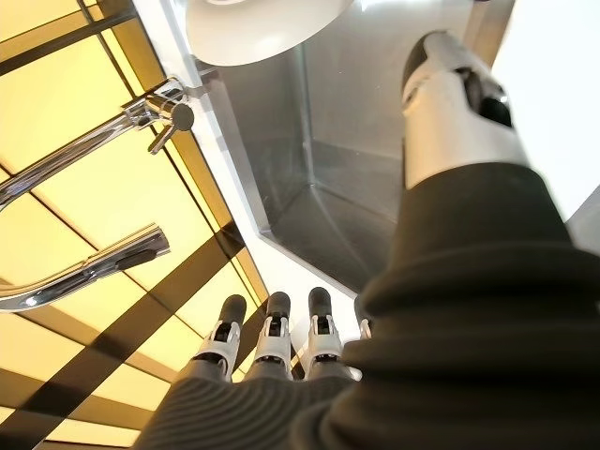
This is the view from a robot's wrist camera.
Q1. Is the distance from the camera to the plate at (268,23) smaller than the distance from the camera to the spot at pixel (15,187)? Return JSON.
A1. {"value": true}

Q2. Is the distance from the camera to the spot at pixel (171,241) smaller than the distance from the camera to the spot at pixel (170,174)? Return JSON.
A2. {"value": false}

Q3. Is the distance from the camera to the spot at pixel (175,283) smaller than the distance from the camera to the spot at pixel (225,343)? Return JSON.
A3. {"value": false}

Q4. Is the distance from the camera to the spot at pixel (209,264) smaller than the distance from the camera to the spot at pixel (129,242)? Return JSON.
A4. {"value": false}

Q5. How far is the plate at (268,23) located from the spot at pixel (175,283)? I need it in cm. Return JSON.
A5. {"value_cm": 69.7}

